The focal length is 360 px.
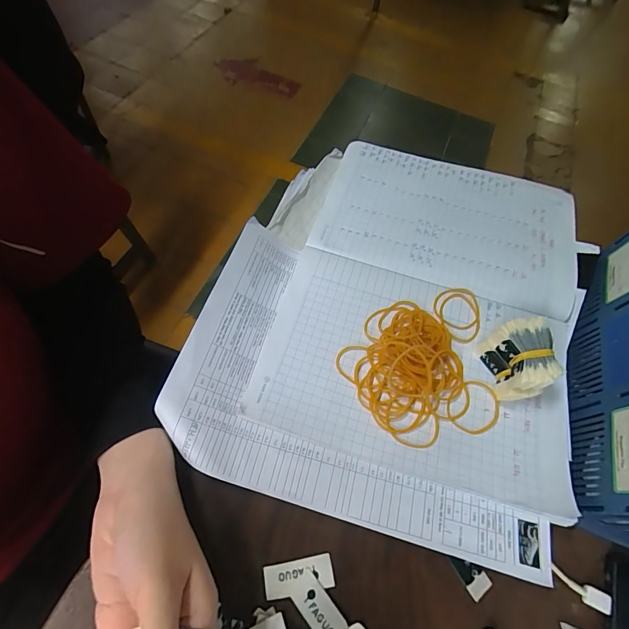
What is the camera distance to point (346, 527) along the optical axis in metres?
0.27

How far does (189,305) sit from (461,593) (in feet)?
3.32

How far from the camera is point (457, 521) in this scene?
26.0 cm

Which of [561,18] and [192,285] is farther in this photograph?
[561,18]

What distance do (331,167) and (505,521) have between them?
1.184ft

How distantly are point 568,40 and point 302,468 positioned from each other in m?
2.63

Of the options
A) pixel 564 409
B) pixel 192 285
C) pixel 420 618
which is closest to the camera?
pixel 420 618

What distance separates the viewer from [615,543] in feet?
0.93

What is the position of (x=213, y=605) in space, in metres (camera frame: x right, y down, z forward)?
(-0.059, 0.171, 0.214)

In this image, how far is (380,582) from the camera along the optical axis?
25.6 cm

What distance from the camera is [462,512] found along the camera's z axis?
26.2 centimetres

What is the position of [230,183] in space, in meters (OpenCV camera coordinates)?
(-0.305, -0.480, 1.327)

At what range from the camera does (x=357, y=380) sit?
0.30 metres

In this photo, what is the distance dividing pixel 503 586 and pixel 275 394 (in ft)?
0.71

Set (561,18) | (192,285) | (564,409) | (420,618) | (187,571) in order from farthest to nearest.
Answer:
(561,18) → (192,285) → (564,409) → (420,618) → (187,571)

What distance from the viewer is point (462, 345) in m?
0.31

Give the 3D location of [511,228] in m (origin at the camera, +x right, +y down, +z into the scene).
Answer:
(0.196, -0.086, 0.362)

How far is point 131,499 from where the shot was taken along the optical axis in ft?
0.75

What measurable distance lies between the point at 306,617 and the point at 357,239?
0.30 meters

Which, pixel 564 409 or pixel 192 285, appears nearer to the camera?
pixel 564 409

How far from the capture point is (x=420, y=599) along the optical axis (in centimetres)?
25.4

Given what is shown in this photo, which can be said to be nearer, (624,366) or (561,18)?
(624,366)

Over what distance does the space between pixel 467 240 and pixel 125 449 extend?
0.34 metres
